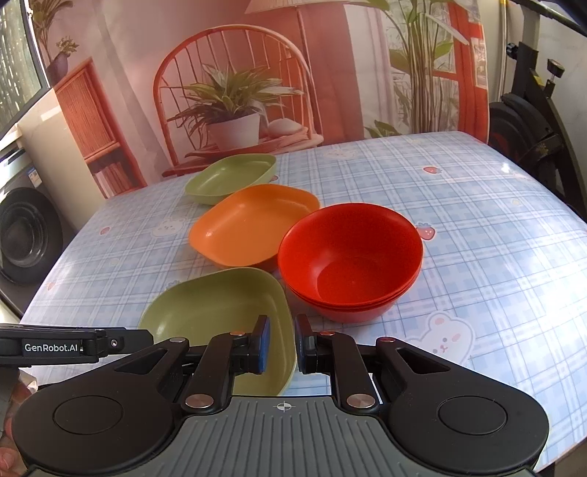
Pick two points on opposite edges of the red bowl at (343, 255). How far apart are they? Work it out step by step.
Real size ≈ 12.1 cm
Opposite edges: (277, 256), (423, 253)
Size in the image = √((423 − 277)² + (256 − 253)²) = 146 px
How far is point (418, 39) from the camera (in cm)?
46.4
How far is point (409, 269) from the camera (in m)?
0.210
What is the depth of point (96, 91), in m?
0.556
